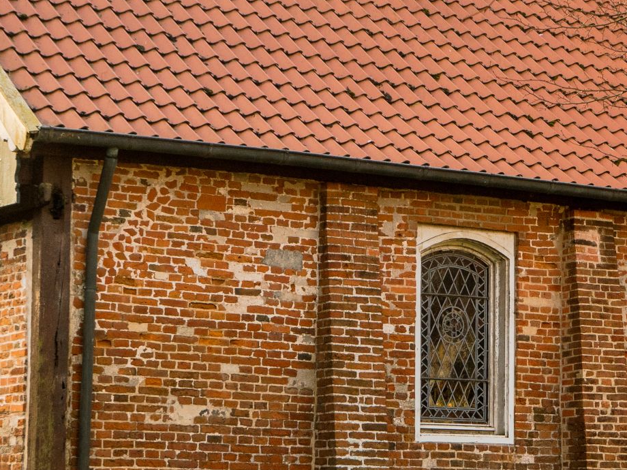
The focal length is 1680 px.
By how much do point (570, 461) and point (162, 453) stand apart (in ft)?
13.9

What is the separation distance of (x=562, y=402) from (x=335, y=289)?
2.82 meters

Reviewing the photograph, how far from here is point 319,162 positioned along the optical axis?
15.0m

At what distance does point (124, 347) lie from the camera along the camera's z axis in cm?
1450

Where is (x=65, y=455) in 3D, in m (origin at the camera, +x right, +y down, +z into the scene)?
(-2.04, 1.81, 14.11)

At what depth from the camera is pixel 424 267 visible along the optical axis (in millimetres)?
16166

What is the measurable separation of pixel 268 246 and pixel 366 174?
1.13 metres

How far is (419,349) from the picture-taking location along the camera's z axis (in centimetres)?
1597

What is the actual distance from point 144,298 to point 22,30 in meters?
2.66

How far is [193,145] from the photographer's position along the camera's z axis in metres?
14.4

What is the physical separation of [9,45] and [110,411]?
130 inches

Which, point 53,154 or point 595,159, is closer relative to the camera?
point 53,154

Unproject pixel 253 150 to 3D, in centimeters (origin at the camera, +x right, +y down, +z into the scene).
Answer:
(-52, -74, 1469)

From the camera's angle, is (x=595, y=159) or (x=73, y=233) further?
(x=595, y=159)

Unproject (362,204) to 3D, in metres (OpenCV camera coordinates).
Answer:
(0.46, -0.28, 15.61)

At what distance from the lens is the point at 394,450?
15539 millimetres

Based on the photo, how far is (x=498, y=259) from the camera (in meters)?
16.5

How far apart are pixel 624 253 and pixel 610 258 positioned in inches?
10.0

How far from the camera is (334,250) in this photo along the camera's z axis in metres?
15.4

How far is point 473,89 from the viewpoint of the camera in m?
17.2
